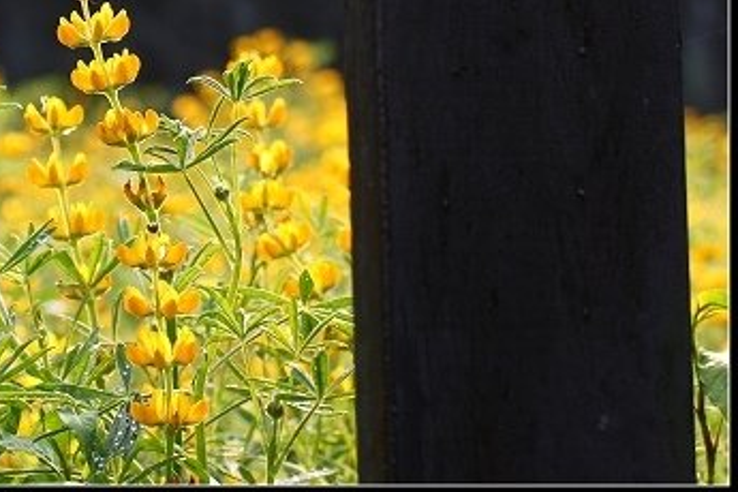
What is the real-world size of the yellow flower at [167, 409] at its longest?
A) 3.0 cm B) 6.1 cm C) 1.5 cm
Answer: A
